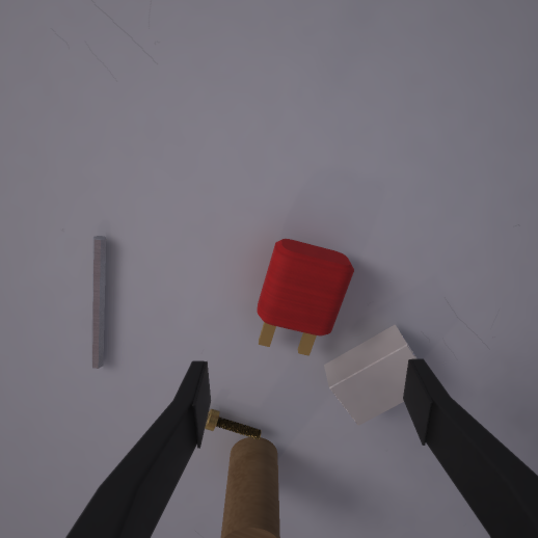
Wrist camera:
- Is the gripper currently to the right of pixel [139, 203], so that it must move left?
= yep
- With depth held fixed, what translation aligns the gripper with the driver bit? (in meters) Roughly is fine.
= 0.10 left, 0.00 up
- Give the two-axis move, ignoring depth, that centers the gripper on the bolt. (in meters) Roughly is fine.
= 0.04 left, 0.08 down
